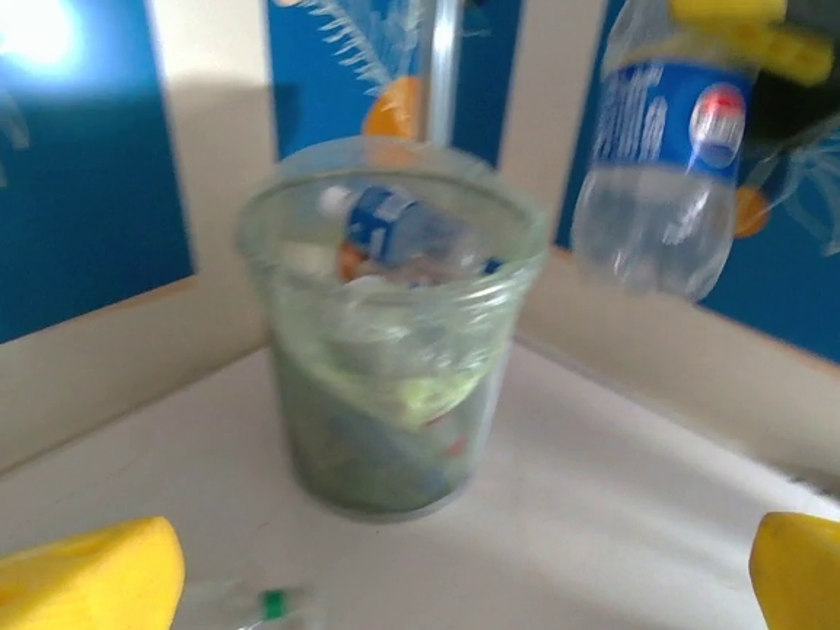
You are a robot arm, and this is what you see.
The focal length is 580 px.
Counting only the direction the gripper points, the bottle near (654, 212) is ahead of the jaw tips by 0.15 m.
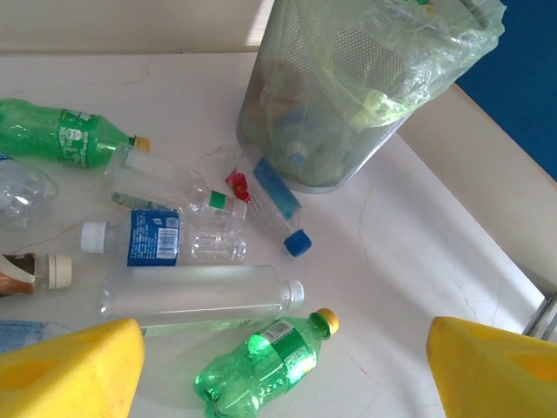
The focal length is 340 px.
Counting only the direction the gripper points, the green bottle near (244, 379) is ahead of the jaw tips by 0.13 m.
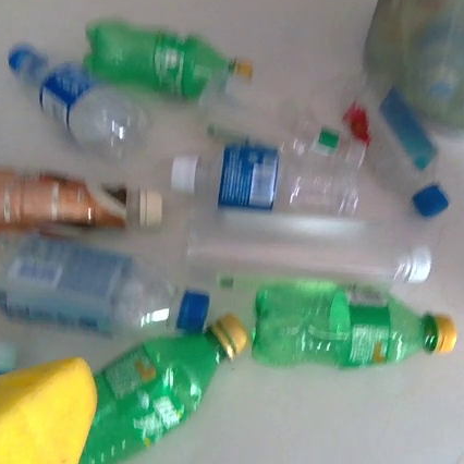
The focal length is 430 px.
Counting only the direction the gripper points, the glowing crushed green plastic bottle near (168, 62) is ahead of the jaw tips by 0.36 m.
